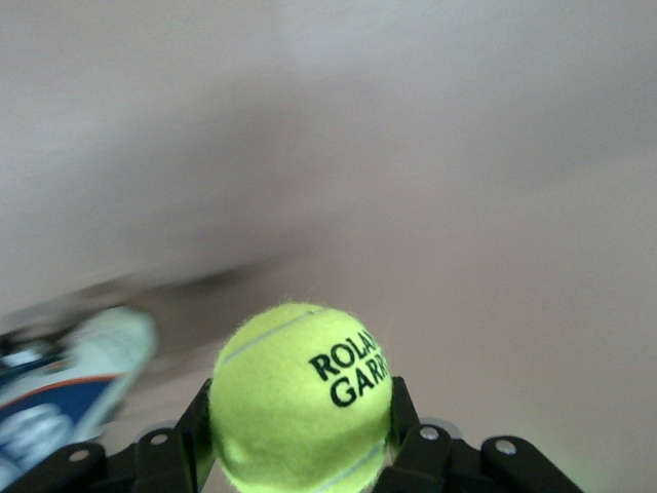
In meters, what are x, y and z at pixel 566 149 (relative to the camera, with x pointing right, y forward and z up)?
(0.219, 0.367, 0.092)

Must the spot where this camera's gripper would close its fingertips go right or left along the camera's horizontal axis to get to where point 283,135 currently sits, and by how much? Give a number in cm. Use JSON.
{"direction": "left", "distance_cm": 3.2}

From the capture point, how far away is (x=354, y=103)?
348 mm

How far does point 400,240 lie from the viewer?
1.330 feet

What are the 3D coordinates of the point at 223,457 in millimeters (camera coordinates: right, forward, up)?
(-34, 124, -66)

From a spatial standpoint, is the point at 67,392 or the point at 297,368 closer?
the point at 297,368

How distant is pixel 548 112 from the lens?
1.157 feet

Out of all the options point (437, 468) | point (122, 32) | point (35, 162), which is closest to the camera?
point (437, 468)

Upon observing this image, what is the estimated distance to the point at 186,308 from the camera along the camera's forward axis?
1.436ft

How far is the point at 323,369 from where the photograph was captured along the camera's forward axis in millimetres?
123

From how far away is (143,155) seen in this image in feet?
1.195

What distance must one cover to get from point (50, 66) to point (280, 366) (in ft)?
1.174

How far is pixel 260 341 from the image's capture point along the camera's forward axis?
132 millimetres

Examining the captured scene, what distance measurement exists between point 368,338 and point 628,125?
366 millimetres

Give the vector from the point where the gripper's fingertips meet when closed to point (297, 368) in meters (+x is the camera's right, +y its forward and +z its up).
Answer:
(0.000, -0.042, 0.023)

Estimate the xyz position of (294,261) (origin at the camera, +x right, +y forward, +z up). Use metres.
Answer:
(-0.038, 0.414, -0.014)

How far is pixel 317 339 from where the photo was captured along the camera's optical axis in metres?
0.130

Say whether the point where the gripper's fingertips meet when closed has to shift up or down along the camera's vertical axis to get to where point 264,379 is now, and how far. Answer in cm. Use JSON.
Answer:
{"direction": "up", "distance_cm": 2.0}

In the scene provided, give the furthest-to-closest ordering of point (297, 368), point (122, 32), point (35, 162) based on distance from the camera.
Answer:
point (35, 162) → point (122, 32) → point (297, 368)

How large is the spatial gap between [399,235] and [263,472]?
1.020 ft

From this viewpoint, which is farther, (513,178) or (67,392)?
(513,178)

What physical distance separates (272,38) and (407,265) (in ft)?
0.813

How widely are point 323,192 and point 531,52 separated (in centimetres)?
21.4

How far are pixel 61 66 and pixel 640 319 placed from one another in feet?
2.104

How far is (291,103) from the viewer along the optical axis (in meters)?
0.347

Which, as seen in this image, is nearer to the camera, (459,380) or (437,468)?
(437,468)

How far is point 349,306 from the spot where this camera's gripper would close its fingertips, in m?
0.277
